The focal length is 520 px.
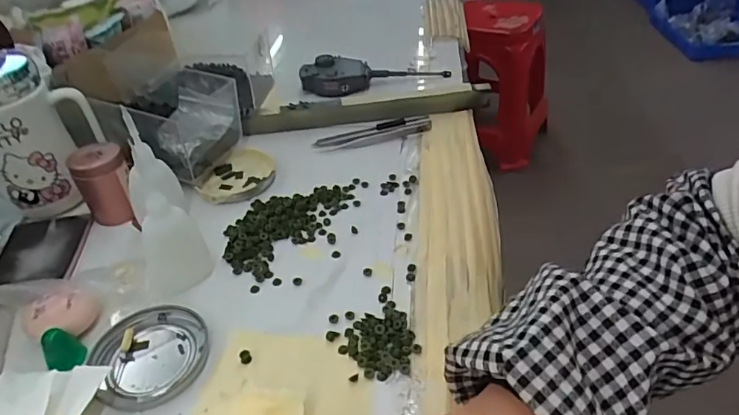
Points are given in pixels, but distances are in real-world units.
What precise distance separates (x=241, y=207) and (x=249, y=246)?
0.061 metres

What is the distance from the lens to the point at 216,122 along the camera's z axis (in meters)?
0.538

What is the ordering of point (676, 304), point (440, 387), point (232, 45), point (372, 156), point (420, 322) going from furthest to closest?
point (232, 45)
point (372, 156)
point (420, 322)
point (440, 387)
point (676, 304)

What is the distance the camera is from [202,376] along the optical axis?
34.7 cm

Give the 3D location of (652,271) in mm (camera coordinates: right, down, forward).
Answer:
(170, 38, 312)

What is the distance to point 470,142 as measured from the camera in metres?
0.553

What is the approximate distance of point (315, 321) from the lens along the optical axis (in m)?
0.376

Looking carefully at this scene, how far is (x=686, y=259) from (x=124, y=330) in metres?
0.376

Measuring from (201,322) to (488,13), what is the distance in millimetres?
1849

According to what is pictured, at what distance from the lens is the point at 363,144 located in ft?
1.854

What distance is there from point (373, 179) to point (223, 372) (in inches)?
9.26

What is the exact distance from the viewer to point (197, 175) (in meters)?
0.519

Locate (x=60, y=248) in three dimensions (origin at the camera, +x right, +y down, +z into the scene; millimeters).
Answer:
(-267, 36, 451)

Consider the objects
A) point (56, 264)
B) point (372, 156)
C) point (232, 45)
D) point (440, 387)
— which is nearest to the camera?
point (440, 387)

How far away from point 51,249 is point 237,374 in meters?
0.227

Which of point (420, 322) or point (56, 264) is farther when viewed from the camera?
point (56, 264)

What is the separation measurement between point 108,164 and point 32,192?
8.8 centimetres

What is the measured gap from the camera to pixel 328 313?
38.1cm

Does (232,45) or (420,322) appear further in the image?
(232,45)

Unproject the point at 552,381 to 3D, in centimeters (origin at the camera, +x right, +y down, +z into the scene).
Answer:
(8.8, 8.3, 25.0)

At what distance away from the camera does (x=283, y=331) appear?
373 mm

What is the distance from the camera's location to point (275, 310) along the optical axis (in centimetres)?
39.0

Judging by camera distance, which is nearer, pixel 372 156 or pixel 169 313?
pixel 169 313
